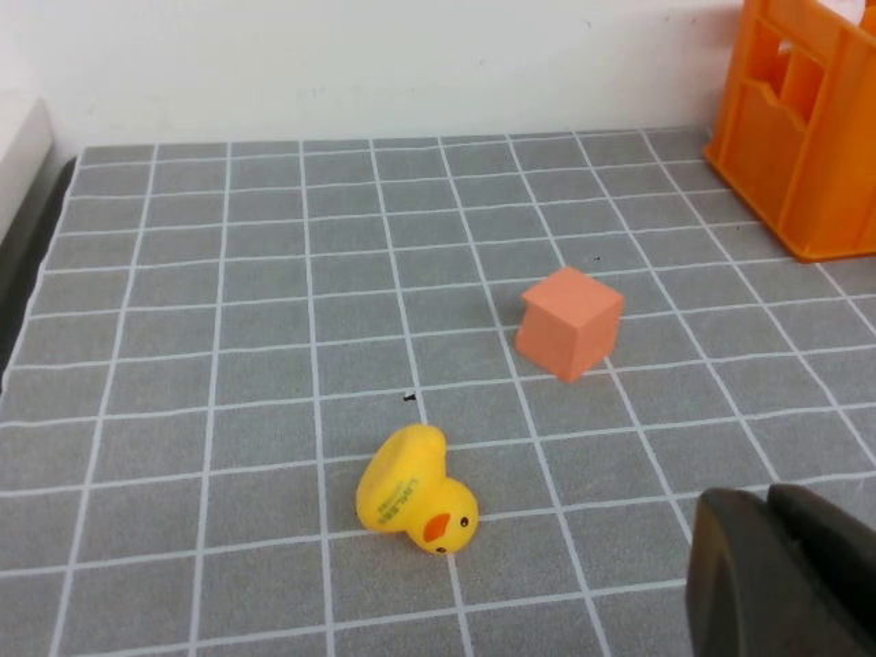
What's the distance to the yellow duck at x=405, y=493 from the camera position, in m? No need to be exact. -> 0.32 metres
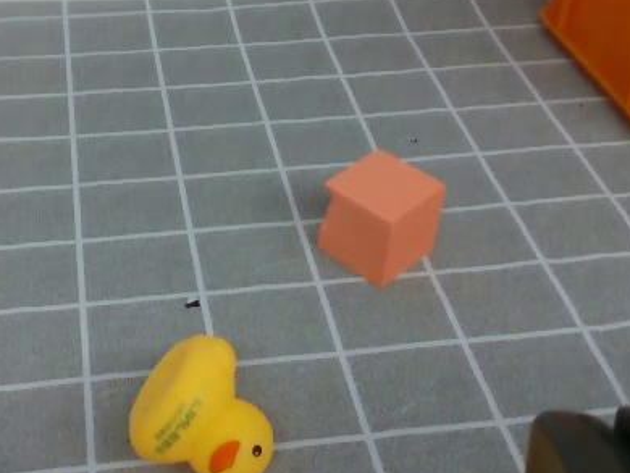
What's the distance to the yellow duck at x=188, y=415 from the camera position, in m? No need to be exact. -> 0.32 metres
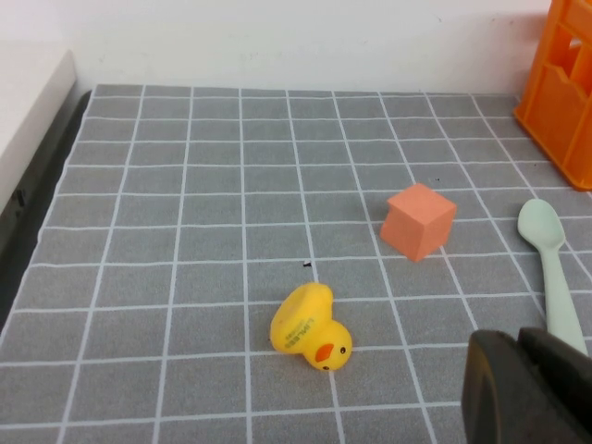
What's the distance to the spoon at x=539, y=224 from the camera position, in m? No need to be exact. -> 0.47 metres
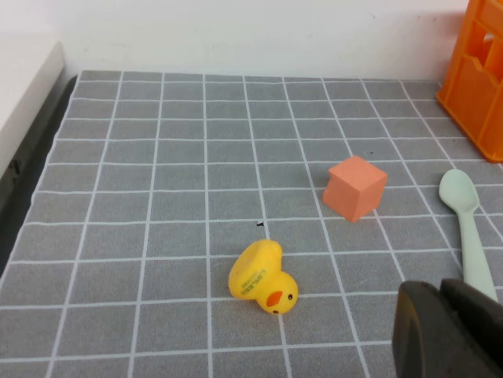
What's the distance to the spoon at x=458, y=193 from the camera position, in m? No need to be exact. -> 0.46 metres
